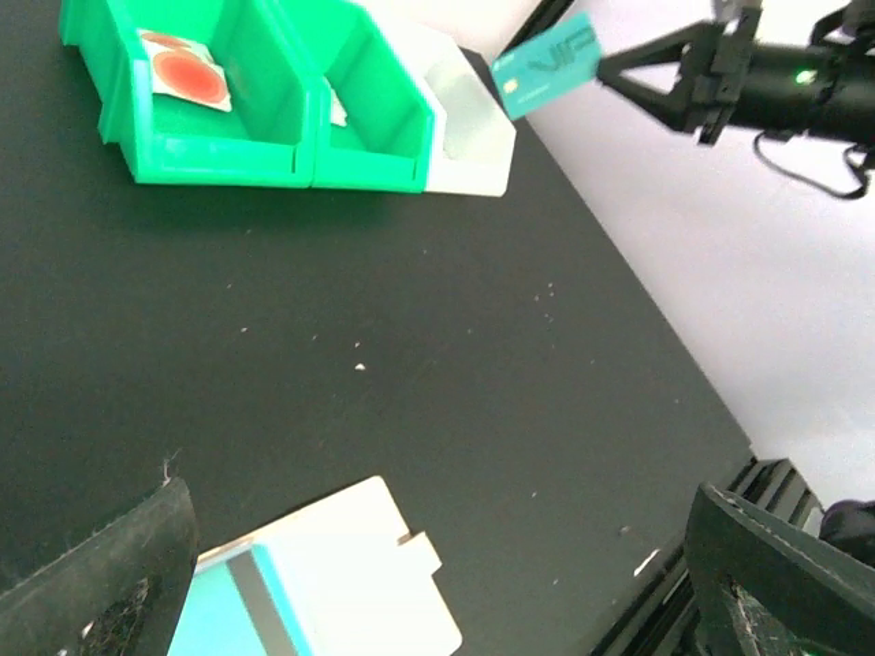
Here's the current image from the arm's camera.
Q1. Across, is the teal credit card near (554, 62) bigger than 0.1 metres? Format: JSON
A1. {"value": false}

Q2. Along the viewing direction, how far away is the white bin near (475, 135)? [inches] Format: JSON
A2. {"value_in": 22.2}

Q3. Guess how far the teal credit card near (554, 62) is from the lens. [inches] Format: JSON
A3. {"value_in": 16.4}

